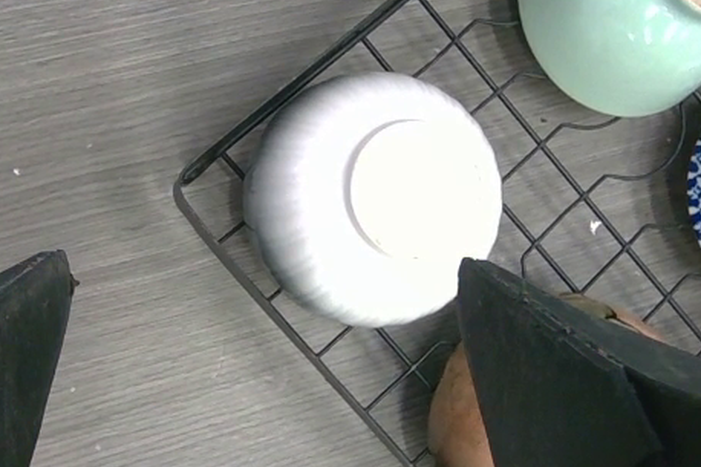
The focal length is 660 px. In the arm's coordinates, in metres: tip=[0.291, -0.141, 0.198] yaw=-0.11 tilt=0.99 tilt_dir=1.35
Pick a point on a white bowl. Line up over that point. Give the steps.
White bowl: at (374, 184)
Going straight down, the gripper lands at: (202, 264)
Offset right in the image: about 0.059 m
Offset up in the image: about 0.030 m
Image right, in the arm's axes = (cos(yaw), sin(yaw)) = (cos(-0.11), sin(-0.11)) = (0.994, -0.110)
Image up, in the arm's axes = (-sin(yaw), cos(yaw)) = (0.110, 0.994)
Move = offset right * image right + offset up * image up = 0.059 * (0.994, -0.110) + 0.030 * (0.110, 0.994) = (0.062, 0.023) m
Target = tip + move = (0.291, -0.141) + (0.062, 0.023) = (0.353, -0.118) m
Length of the move = sqrt(0.062^2 + 0.023^2) = 0.066 m
Lined up before moving (within 0.02 m)? 0.066 >= 0.02, so no
